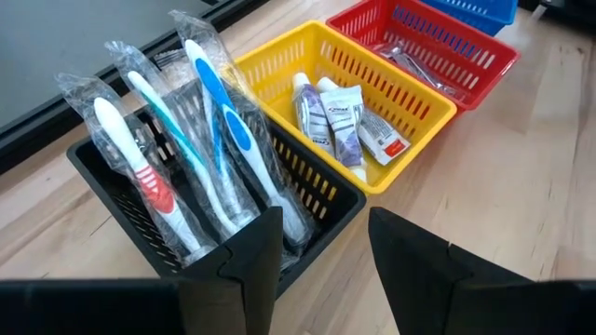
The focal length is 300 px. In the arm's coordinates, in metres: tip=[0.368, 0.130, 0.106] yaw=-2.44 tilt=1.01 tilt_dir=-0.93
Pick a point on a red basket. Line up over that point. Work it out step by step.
Red basket: pixel (484, 55)
Where the gripper would land: (301, 301)
Gap right in the picture ≈ 0.177 m
Gap up in the picture ≈ 0.217 m
Picture right, in the arm's axes = (cos(yaw), sin(yaw)) = (cos(-2.44), sin(-2.44)) = (-0.764, -0.645)
Picture up, in the arm's axes = (-sin(yaw), cos(yaw)) = (0.645, -0.764)
Move = gap right × picture right + gap up × picture up = 0.177 × (-0.764, -0.645) + 0.217 × (0.645, -0.764) = (0.005, -0.280) m
Target = tip + move = (0.368, 0.130) + (0.005, -0.280) = (0.373, -0.150) m
Distance to move = √(0.005² + (-0.280)²) = 0.280 m
Lined up before the move (within 0.02 m)? 0.280 ≥ 0.02, so no
